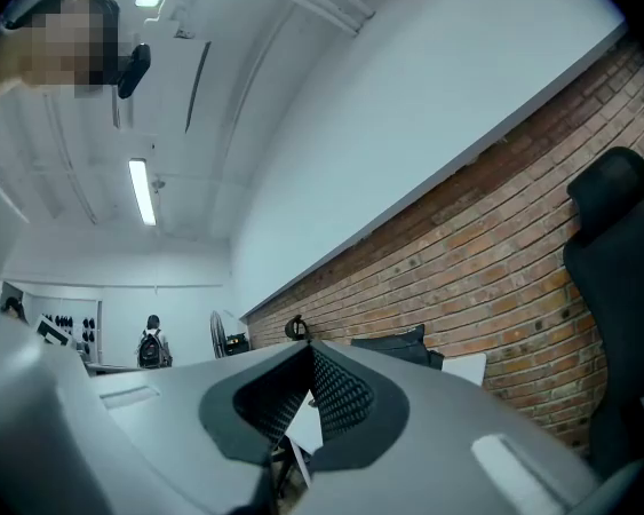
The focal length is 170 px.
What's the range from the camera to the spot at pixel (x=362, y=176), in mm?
777 mm.

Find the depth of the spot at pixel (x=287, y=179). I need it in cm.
134.0 cm.

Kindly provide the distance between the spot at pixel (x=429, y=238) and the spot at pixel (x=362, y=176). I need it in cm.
42.2 cm.

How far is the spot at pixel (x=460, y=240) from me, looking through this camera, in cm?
58.2 cm.

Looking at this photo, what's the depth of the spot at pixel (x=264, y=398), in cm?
6.3 cm.

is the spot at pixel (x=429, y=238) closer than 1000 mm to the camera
Yes.

